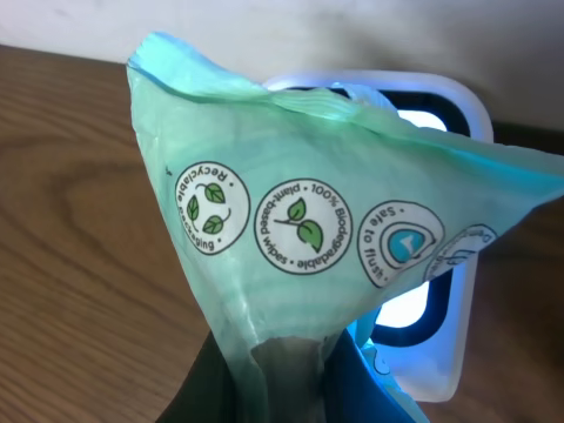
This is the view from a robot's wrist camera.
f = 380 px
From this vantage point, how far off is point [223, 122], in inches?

3.2

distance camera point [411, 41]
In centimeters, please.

17.6

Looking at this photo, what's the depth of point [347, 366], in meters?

0.068

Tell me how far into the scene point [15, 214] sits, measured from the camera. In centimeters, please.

25.8

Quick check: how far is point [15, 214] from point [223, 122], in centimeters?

25.1

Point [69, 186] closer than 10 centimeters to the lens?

Nope

